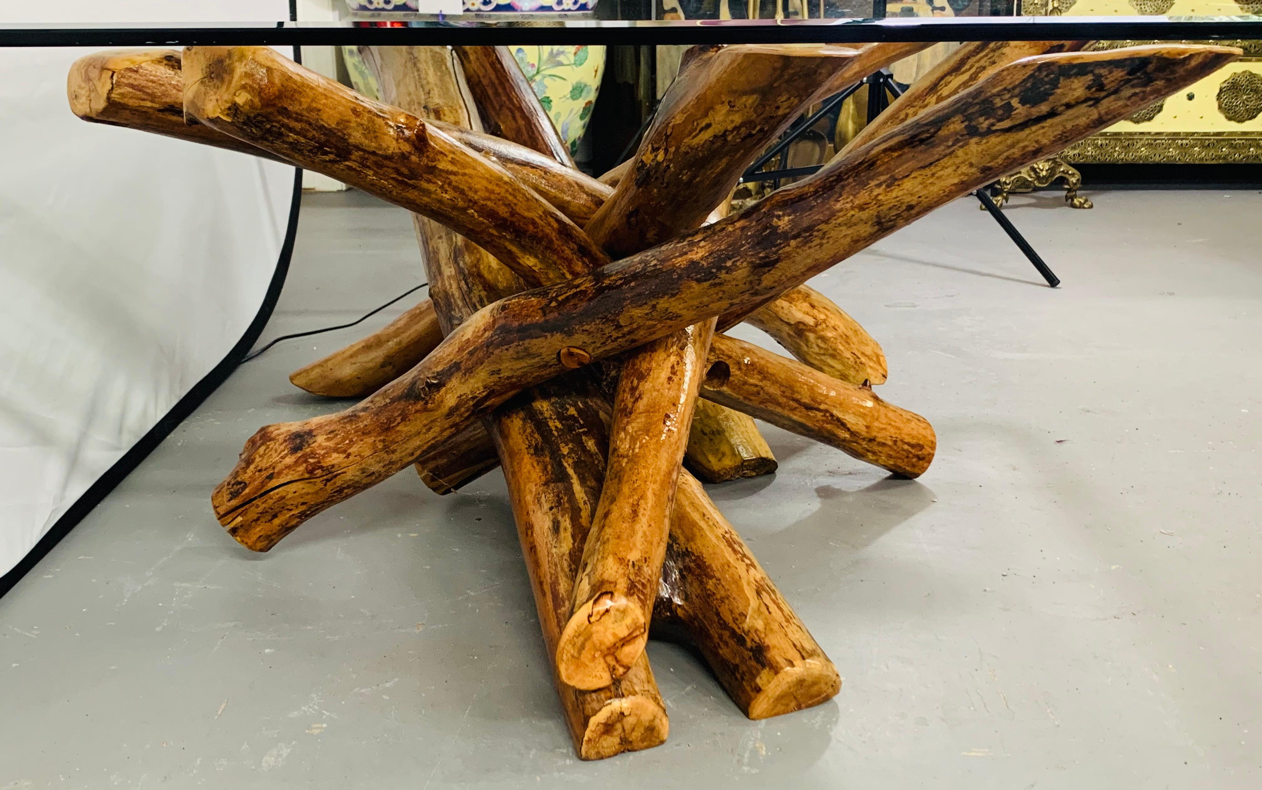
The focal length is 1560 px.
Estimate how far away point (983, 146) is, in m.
1.425
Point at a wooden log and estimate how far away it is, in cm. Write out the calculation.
Position in the image: (697, 271)
Endpoints: (220, 506), (1234, 52)
Apparent span = sqrt((1234 - 220)^2 + (506 - 52)^2) = 1111 px
Physical span: about 109.5 cm
Distance from the camera = focal length * physical span / apparent span = 1560 * 109.5 / 1111 = 153.8 cm
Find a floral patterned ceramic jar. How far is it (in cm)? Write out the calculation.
Position in the image: (544, 74)
Endpoints: (347, 67), (597, 87)
Apparent span = sqrt((597 - 347)^2 + (87 - 67)^2) = 251 px
Physical span: about 48.5 cm
Distance from the camera = focal length * physical span / apparent span = 1560 * 48.5 / 251 = 301.4 cm
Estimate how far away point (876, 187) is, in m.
1.465
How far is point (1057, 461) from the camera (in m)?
1.875
